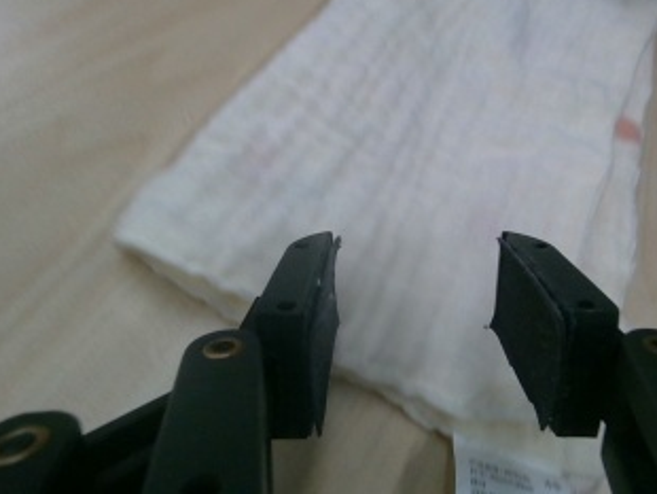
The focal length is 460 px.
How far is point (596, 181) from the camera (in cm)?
18.6
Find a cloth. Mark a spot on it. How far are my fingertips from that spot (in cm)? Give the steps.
Where the fingertips would meet: at (412, 270), depth: about 11.4 cm
Cloth: at (454, 121), depth: about 18.3 cm
Forward = object depth - fingertip depth = 18.3 - 11.4 = 6.9 cm
Right of the fingertips: about 2.3 cm
Down from the fingertips: about -5.4 cm
Total distance = sqrt(forward^2 + right^2 + down^2) = sqrt(6.9^2 + 2.3^2 + (-5.4)^2) = 9.1 cm
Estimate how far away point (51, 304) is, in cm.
11.9
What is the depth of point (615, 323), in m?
0.069
